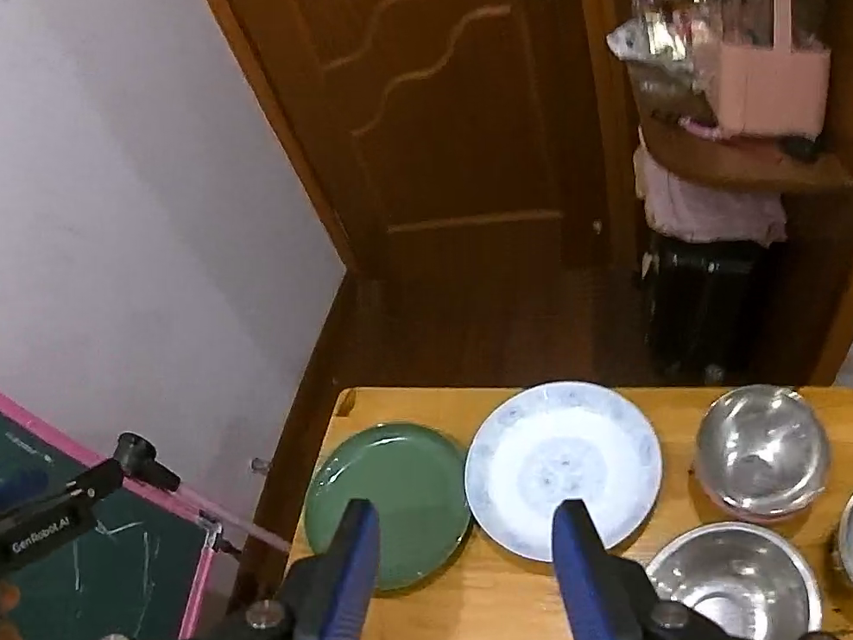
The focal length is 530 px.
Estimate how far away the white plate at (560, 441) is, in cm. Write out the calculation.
True size ≈ 17.8 cm
Edges: (465, 491), (659, 448)
Apparent size = √((659 − 465)² + (491 − 448)²) = 199 px
Depth = focal length × true size / apparent size = 530 × 17.8 / 199 = 47.4 cm
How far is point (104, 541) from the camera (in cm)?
54.3
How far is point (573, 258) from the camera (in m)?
1.521
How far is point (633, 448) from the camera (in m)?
0.458
